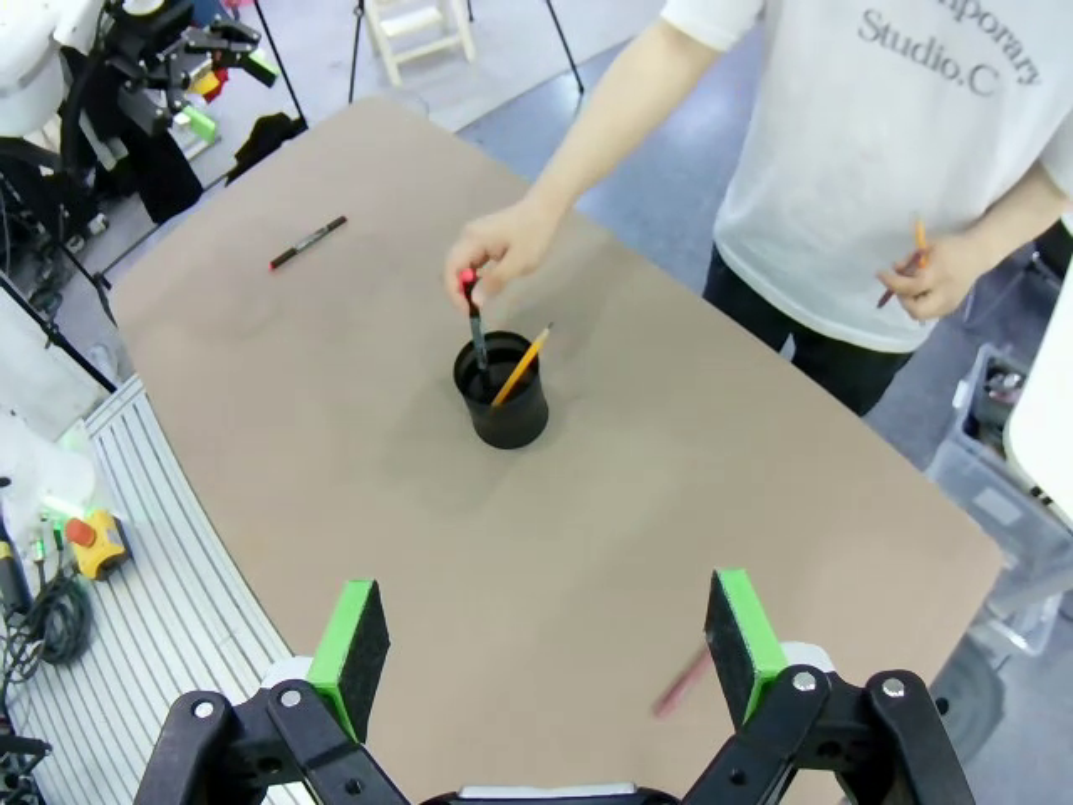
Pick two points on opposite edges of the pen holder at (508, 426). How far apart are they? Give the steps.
Physical span ≈ 11.1 cm
Edge pixels: (486, 345), (528, 444)
Span in the image = √((528 − 486)² + (444 − 345)²) = 108 px
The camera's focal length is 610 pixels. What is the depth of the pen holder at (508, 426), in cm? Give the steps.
Distance = focal length × physical span / span in the image = 610 × 11.1 / 108 = 62.7 cm
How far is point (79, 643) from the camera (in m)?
0.690
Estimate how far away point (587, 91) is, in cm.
242.8
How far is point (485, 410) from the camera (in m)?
0.566
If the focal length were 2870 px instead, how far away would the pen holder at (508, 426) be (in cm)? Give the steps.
Distance = focal length × physical span / span in the image = 2870 × 11.1 / 108 = 295.0 cm
